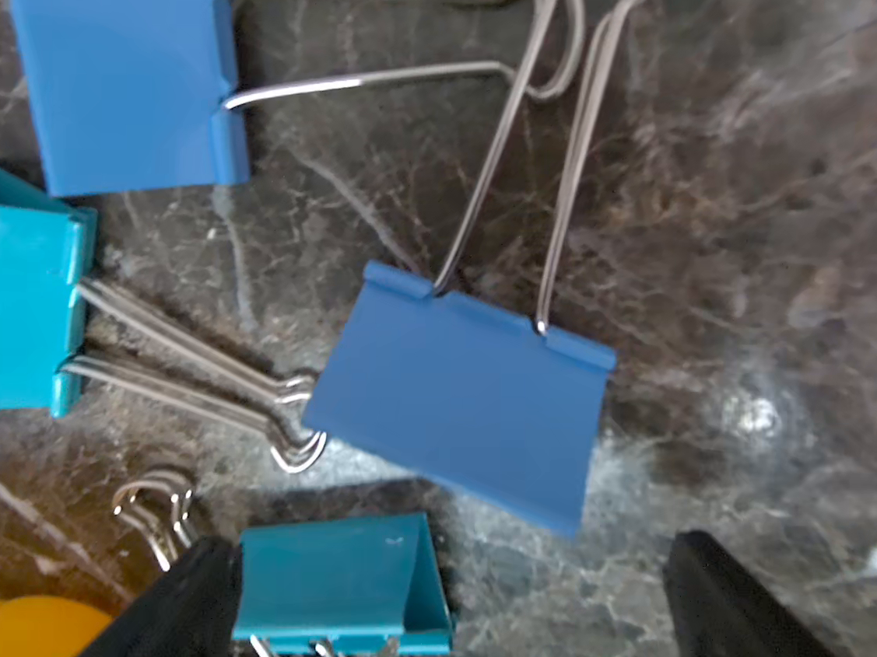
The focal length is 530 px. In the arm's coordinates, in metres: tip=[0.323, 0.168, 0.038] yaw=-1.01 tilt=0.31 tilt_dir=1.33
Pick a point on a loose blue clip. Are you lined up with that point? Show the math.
Loose blue clip: at (464, 398)
Going straight down, the gripper lands at: (472, 478)
Error right in the image ≈ 0.001 m
Error up in the image ≈ 0.029 m
Image right, in the arm's axes = (cos(yaw), sin(yaw)) = (cos(-1.01), sin(-1.01)) = (0.532, -0.847)
Image up, in the arm's axes = (-sin(yaw), cos(yaw)) = (0.847, 0.532)
Move = error right × image right + error up × image up = 0.001 × (0.532, -0.847) + 0.029 × (0.847, 0.532) = (0.025, 0.015) m
New position = tip + move = (0.323, 0.168) + (0.025, 0.015) = (0.348, 0.183) m
Length of the move = √(0.025² + 0.015²) = 0.029 m
Lined up (within 0.02 m)? 0.029 ≥ 0.02, so no
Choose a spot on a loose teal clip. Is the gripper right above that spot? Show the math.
Loose teal clip: at (342, 579)
Going straight down, the gripper lands at: (472, 478)
Error right in the image ≈ -0.026 m
Error up in the image ≈ -0.019 m
Image right, in the arm's axes = (cos(yaw), sin(yaw)) = (cos(-1.01), sin(-1.01)) = (0.532, -0.847)
Image up, in the arm's axes = (-sin(yaw), cos(yaw)) = (0.847, 0.532)
Move = error right × image right + error up × image up = -0.026 × (0.532, -0.847) + (-0.019) × (0.847, 0.532) = (-0.030, 0.012) m
New position = tip + move = (0.323, 0.168) + (-0.030, 0.012) = (0.293, 0.180) m
Length of the move = √((-0.030)² + 0.012²) = 0.032 m
Lined up (within 0.02 m)? 0.032 ≥ 0.02, so no
